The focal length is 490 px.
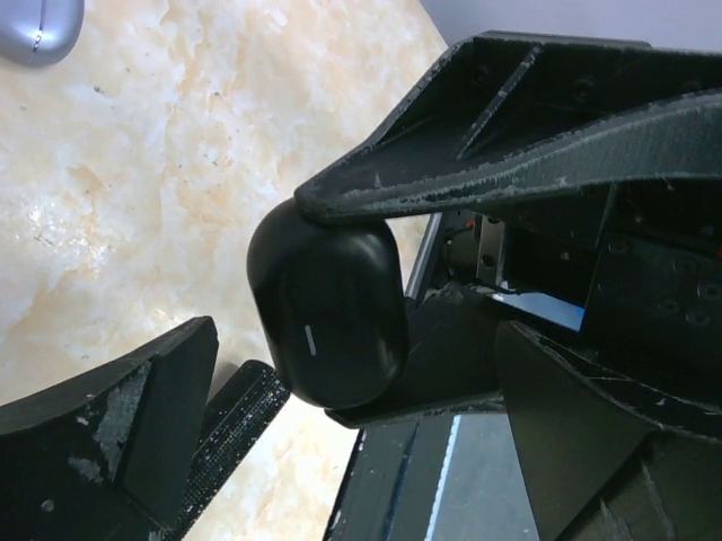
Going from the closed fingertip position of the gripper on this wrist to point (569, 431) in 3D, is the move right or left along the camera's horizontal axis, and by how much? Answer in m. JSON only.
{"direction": "right", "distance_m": 0.045}

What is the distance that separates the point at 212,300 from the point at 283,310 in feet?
0.73

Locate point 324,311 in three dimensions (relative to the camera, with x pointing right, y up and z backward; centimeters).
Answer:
(-0.9, -1.0, -12.1)

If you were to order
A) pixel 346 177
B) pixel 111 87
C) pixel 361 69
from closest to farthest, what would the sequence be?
1. pixel 346 177
2. pixel 111 87
3. pixel 361 69

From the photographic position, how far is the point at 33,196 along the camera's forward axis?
0.841ft

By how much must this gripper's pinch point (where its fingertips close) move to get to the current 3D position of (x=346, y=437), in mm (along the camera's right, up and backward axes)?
(-9, -119, -253)

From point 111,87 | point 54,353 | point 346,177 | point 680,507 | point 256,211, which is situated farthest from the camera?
point 256,211

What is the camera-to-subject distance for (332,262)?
11.5 cm

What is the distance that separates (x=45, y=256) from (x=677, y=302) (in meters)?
0.29

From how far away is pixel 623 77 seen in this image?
0.12 meters

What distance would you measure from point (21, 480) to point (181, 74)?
0.32m

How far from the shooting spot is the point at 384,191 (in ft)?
0.35

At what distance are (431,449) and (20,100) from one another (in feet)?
1.40

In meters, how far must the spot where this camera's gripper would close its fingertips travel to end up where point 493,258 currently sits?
0.08

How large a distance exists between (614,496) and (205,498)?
251mm

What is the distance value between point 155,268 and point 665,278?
0.882 feet

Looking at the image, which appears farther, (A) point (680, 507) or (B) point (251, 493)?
(B) point (251, 493)

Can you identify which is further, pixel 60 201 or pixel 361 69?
pixel 361 69

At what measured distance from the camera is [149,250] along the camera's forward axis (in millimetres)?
300

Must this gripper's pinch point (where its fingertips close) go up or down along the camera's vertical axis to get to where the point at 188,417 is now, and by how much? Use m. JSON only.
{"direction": "down", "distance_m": 0.019}

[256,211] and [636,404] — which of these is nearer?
[636,404]

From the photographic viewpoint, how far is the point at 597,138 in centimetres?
10.4

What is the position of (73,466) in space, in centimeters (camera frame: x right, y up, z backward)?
(-4.5, -3.0, -7.4)

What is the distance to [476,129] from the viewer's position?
0.12 meters

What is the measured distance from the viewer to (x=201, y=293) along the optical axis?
322mm

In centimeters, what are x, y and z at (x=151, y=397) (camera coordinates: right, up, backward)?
(-4.5, -2.7, -10.2)

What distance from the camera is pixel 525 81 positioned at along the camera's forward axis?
5.13 inches
